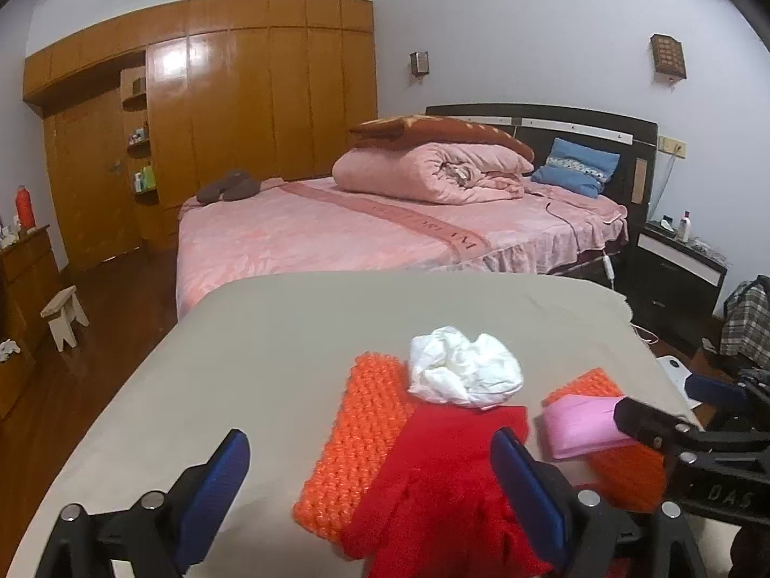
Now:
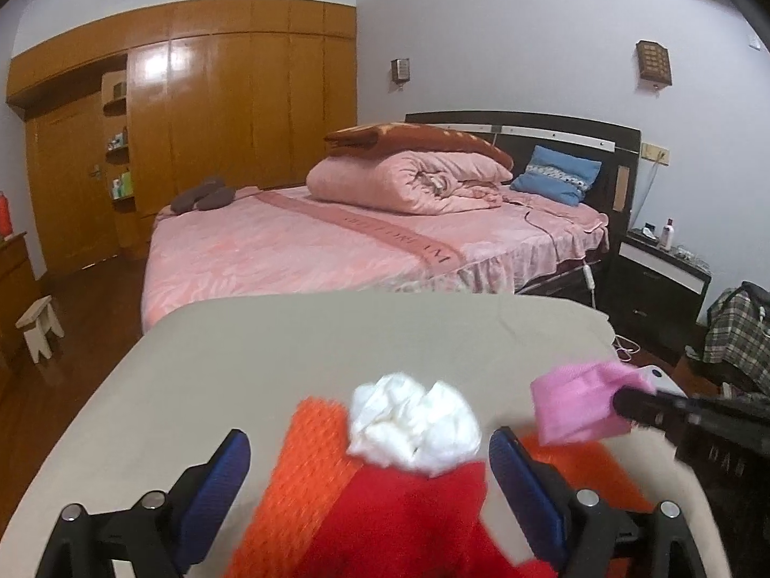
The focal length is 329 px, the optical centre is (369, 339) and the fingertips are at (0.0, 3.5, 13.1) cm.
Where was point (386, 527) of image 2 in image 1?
[446, 453]
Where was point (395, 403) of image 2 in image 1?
[449, 348]
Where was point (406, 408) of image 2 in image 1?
[459, 353]
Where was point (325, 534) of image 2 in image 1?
[392, 462]
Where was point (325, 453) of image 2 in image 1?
[385, 397]
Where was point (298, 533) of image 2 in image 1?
[366, 464]
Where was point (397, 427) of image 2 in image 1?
[450, 370]
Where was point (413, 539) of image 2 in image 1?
[470, 463]
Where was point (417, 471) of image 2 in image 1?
[471, 404]
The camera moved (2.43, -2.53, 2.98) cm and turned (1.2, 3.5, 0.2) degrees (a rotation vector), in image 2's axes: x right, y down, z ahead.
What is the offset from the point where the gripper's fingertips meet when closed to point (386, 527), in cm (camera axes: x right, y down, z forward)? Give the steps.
Match in image 1: (446, 453)
Lens distortion: too large to triangulate
Estimated depth: about 14.3 cm
Right of the camera: about 0.9 cm
Down from the camera: about 9.3 cm
From the fingertips = (right, down, depth) - fingertips = (0.9, 9.3, 14.3) - (0.0, 3.5, 13.1) = (0.9, 5.8, 1.2) cm
Would closing now pinch that exact spot? no
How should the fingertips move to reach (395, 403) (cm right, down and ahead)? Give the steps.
Match in image 1: (449, 348)
Lens distortion: small
Corrected for the turn = (449, 348) rotated by (-1.2, -3.5, -0.2) degrees = (428, 355)
Parallax in y = 355 - 403 = -48 px
Pixels from centre = 355 - 339 = 16 px
Depth = (focal length * move down - pixels from centre * move ahead) / parallax = (329 * (-2.53) - 16 * 2.98) / (-48) = (-832.37 - 47.68) / (-48) = -880.05 / (-48) = 18.3 cm
Right of the camera = (x - centre x) * depth / focal length = (395 - 369) * 18.3 / 329 = 1.4 cm
Down from the camera = (y - centre y) * depth / focal length = (403 - 339) * 18.3 / 329 = 3.6 cm
From the fingertips = (right, down, depth) - fingertips = (1.4, 3.6, 18.3) - (0.0, 3.5, 13.1) = (1.4, 0.1, 5.2) cm
Would closing now pinch that exact spot? no
